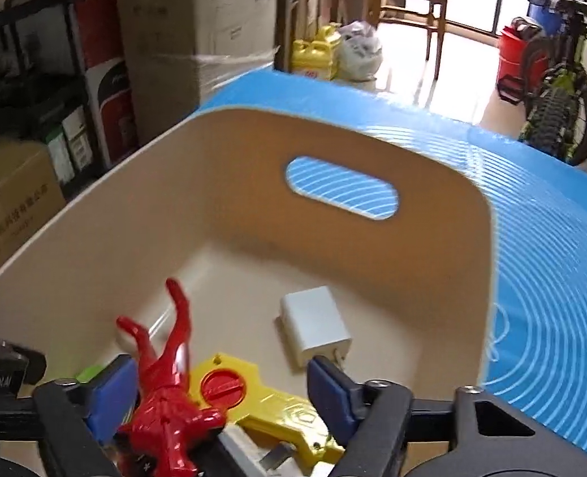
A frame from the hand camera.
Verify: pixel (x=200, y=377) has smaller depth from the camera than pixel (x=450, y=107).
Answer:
Yes.
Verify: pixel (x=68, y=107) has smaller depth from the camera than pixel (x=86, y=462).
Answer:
No.
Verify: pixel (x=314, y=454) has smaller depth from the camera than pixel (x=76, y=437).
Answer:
No.
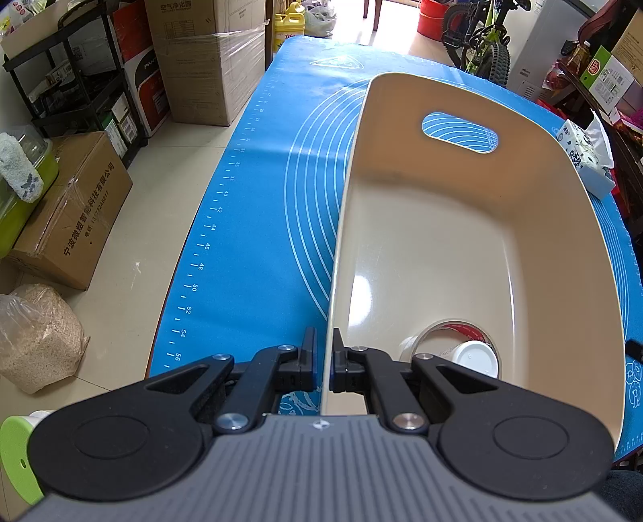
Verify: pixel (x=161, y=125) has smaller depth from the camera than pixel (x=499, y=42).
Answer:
No.
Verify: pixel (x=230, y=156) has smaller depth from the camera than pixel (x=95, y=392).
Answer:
Yes.
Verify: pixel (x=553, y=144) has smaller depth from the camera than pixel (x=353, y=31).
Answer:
Yes.
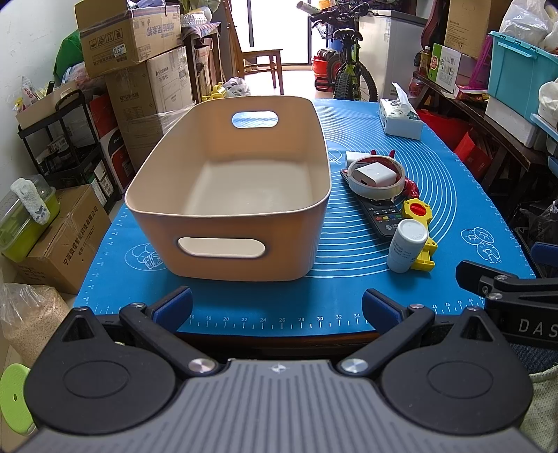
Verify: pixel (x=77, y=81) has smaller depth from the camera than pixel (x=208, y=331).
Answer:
No.
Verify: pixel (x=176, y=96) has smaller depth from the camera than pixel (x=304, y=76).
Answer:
Yes.
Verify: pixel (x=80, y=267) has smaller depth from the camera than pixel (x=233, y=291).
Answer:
No.
